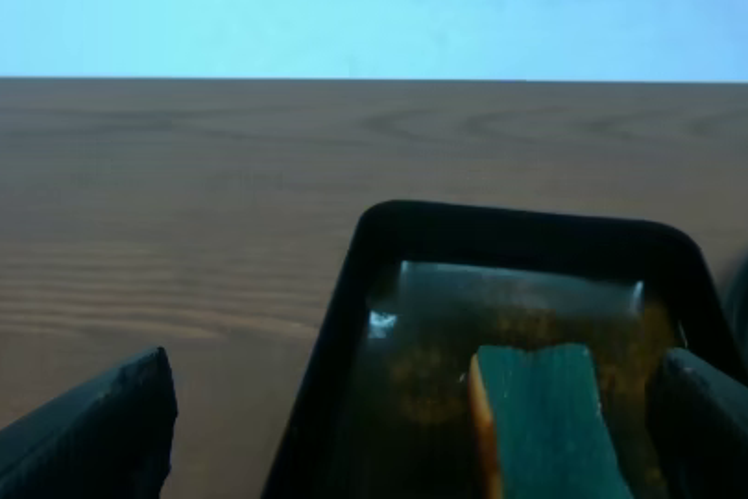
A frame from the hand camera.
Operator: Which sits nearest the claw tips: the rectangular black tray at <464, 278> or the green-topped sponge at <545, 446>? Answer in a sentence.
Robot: Comparing the rectangular black tray at <464, 278> with the green-topped sponge at <545, 446>, the fingertips are nearer to the green-topped sponge.
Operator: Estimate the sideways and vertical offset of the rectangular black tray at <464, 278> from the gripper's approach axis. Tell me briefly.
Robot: Go 3.0 cm to the right and 14.3 cm down.
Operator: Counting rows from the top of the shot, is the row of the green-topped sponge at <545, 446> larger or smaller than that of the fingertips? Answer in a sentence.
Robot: The row number is larger for the green-topped sponge at <545, 446>.
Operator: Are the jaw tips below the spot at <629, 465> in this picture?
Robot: No.
